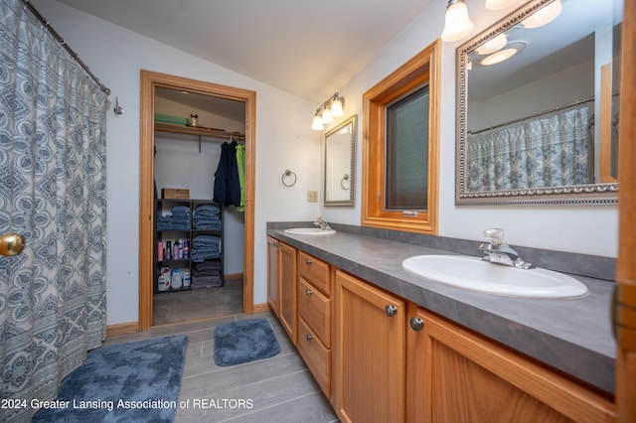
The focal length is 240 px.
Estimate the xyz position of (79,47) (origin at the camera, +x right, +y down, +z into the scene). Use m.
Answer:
(-1.72, -1.18, 1.76)

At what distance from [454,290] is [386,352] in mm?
319

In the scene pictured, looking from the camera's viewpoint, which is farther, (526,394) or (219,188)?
(219,188)

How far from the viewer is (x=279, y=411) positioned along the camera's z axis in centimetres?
117

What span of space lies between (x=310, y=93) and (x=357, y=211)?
1244mm

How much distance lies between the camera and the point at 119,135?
187cm

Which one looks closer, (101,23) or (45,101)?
(45,101)

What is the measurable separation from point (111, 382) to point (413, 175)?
81.8 inches

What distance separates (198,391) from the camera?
130 cm

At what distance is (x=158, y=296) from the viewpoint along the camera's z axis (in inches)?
107

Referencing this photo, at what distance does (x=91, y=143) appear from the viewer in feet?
5.36

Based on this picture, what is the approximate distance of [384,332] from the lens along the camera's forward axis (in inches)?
29.9

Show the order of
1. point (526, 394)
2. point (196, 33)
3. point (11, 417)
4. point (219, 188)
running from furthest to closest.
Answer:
point (219, 188) > point (196, 33) > point (11, 417) > point (526, 394)

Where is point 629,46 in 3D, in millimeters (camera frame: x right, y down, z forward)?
(295, -156, 232)

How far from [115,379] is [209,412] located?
0.64 metres

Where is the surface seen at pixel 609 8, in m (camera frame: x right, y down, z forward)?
(0.82, -0.57, 0.69)

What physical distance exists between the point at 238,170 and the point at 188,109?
1058mm

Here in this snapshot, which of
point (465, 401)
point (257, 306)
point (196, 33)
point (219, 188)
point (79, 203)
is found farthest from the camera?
point (219, 188)

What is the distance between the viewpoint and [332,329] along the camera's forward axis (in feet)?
3.59

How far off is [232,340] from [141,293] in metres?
0.83

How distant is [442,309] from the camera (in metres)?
0.56

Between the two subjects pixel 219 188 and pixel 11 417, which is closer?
pixel 11 417

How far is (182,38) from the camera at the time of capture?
185 centimetres
